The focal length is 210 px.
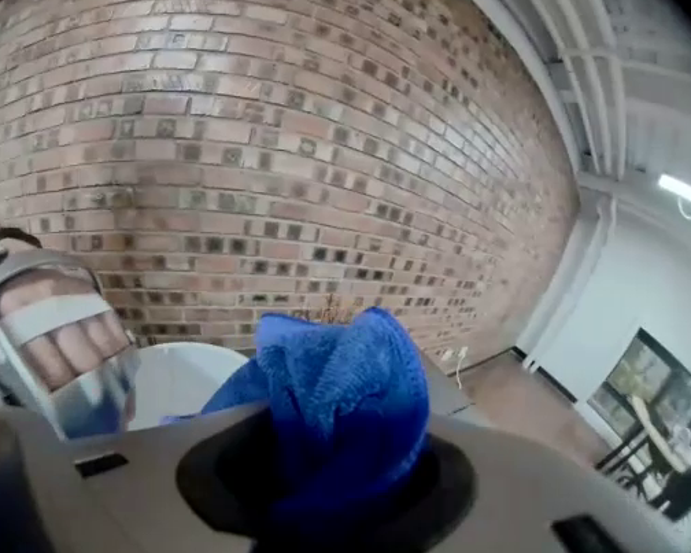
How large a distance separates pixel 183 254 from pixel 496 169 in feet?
4.570

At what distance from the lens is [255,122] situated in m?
0.447

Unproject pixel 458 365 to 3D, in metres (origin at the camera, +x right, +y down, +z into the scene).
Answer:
(1.132, 0.848, 1.810)

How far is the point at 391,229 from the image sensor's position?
0.777m

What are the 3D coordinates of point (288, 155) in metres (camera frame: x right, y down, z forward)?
(-0.149, -0.336, 0.521)

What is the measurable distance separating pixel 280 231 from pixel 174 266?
0.336 metres

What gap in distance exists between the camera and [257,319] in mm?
683

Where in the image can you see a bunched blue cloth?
(343, 390)

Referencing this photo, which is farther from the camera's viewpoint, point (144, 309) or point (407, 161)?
point (407, 161)

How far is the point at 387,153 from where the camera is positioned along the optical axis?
64.1 cm

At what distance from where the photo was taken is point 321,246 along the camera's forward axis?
2.234 feet

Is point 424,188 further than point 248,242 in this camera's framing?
Yes

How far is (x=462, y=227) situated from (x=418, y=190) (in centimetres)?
36.3

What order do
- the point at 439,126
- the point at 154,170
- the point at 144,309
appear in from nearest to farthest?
the point at 154,170 → the point at 144,309 → the point at 439,126

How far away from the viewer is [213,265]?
1.788ft

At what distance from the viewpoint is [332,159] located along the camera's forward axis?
57.8 centimetres

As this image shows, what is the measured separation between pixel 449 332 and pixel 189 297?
59.54 inches

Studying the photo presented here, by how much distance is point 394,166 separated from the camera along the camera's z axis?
67.1 cm
